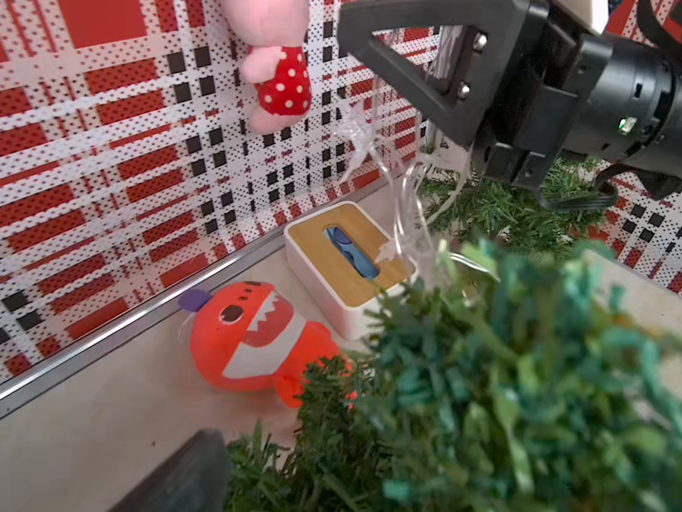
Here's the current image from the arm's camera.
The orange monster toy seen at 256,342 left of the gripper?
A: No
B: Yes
B

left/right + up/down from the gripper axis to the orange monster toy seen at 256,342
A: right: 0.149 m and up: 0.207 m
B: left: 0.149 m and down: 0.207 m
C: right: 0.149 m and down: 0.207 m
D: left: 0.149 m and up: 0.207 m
B

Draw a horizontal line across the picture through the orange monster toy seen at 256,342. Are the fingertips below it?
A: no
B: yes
B

